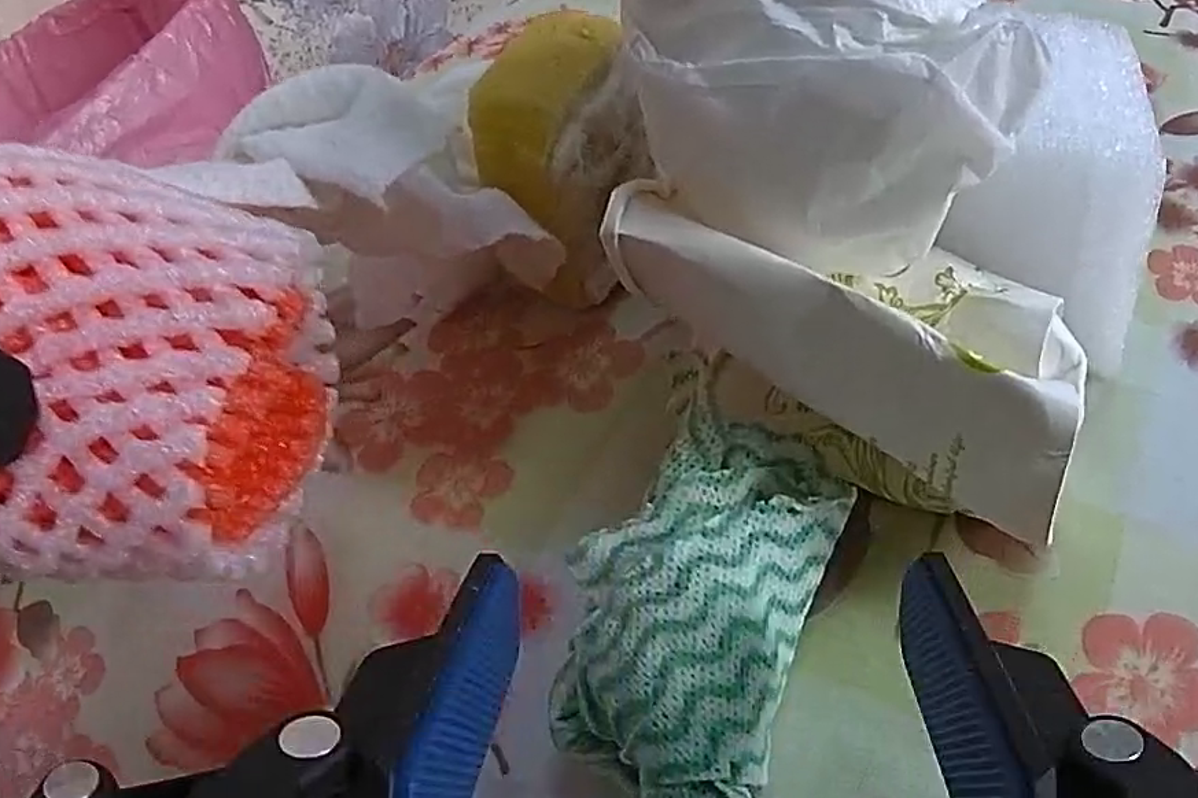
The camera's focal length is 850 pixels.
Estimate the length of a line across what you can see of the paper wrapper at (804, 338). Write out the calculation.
Real size ≈ 8.5 cm
Edge pixels: (620, 278), (1078, 429)
Size in pixels = √((1078 − 620)² + (429 − 278)²) = 482 px
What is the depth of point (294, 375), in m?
0.133
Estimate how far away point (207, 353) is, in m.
0.114
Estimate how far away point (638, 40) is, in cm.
13.5
